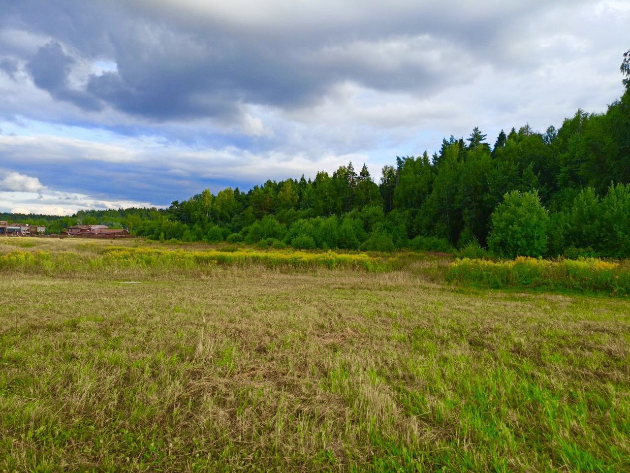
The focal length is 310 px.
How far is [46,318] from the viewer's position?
6.52 m

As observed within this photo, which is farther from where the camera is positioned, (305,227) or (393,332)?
(305,227)

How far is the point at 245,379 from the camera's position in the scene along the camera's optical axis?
13.1ft

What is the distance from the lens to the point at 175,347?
5.07 meters

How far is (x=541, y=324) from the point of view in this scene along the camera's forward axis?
711 cm

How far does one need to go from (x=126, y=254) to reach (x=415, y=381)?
865 inches

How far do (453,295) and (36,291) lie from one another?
14.1m

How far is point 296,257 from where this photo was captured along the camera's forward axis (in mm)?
20938

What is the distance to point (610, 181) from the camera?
32438mm

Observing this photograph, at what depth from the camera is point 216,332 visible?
19.5 feet

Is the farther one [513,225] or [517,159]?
[517,159]

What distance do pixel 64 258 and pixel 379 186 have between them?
62.4 meters

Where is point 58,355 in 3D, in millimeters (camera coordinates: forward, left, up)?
(4551, 3730, -1724)

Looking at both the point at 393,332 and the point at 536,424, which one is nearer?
the point at 536,424

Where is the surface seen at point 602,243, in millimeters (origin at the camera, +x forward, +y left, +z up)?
(23953, -22005, -565)

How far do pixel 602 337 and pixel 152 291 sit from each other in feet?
40.7

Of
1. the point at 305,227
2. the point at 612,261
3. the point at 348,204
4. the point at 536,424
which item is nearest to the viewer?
the point at 536,424

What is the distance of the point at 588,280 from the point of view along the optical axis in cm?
1351

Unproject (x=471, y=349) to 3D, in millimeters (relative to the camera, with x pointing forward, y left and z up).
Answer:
(5395, -2692, -1950)

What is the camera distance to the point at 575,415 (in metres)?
3.22

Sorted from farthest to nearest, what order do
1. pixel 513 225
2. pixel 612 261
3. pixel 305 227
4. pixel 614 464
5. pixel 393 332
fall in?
pixel 305 227, pixel 513 225, pixel 612 261, pixel 393 332, pixel 614 464

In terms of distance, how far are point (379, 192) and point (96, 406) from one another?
209 feet

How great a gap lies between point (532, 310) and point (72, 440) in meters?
10.2
